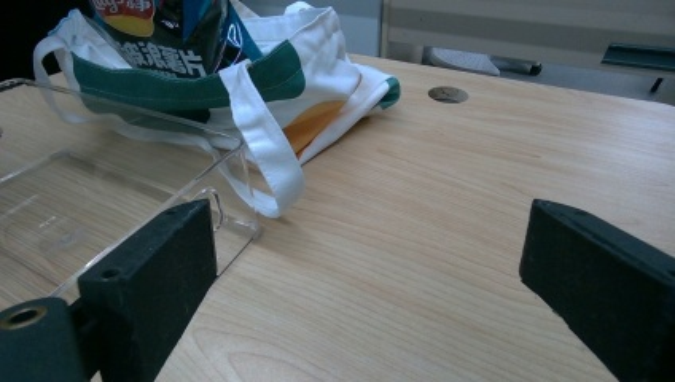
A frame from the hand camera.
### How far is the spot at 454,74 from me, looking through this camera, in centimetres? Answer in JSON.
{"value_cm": 48.2}

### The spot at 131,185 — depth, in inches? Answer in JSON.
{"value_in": 12.2}

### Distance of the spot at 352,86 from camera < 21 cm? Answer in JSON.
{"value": false}

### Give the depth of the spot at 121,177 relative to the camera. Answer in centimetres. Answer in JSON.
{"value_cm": 31.8}

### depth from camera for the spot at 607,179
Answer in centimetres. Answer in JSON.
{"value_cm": 29.8}

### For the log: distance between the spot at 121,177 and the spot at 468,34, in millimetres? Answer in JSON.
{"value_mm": 1355}

